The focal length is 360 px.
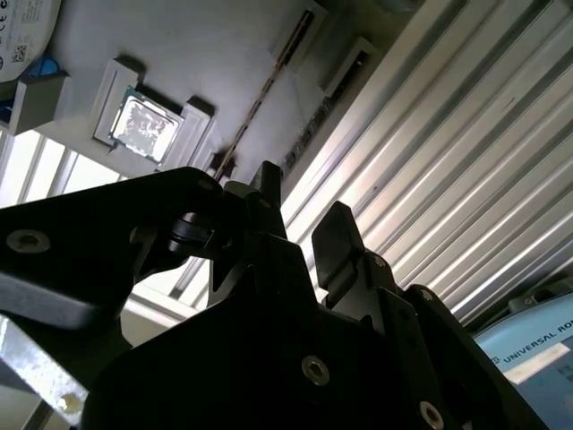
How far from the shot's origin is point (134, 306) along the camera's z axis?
31.7cm

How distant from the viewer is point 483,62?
220mm

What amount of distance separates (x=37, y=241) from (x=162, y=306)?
10.74 inches

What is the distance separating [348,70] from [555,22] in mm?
131

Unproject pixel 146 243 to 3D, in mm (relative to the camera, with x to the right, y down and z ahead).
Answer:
(-35, 7, 88)

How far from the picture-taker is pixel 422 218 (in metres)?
0.275

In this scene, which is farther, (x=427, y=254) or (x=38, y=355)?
(x=427, y=254)

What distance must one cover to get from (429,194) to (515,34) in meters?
0.113

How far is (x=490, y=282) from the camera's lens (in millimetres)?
308

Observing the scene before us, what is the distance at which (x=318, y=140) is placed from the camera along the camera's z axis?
23.9 cm

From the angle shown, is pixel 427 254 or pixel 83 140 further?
pixel 427 254

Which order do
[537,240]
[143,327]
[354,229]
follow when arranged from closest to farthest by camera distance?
[354,229] → [537,240] → [143,327]

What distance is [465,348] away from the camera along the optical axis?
0.302ft

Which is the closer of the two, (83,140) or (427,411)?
(427,411)

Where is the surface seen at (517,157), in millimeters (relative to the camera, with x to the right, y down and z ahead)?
(166, -41, 251)

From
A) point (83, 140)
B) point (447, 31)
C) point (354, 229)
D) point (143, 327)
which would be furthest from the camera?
point (143, 327)

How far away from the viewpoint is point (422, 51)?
216 mm

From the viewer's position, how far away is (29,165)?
0.821 ft

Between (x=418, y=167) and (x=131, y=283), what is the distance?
22.9 centimetres

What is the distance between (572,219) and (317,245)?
0.819 feet

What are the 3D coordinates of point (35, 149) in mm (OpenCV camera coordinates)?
(-174, -45, 244)

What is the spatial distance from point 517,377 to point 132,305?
1.161ft

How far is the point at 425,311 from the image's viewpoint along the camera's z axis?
106mm
